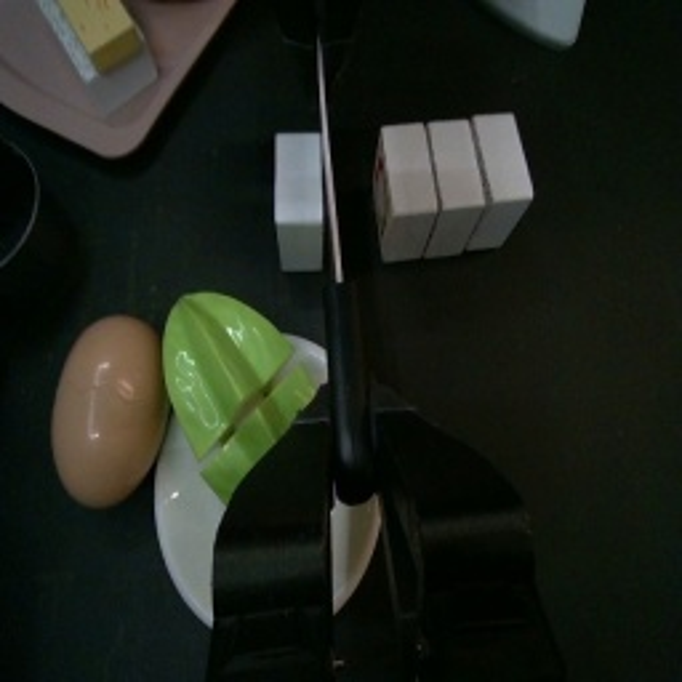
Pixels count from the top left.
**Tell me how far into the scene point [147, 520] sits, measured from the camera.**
Its depth is about 184mm.

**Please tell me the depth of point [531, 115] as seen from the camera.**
The camera is 247mm from point [531, 115].

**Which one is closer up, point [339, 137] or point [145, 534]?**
Going with point [145, 534].

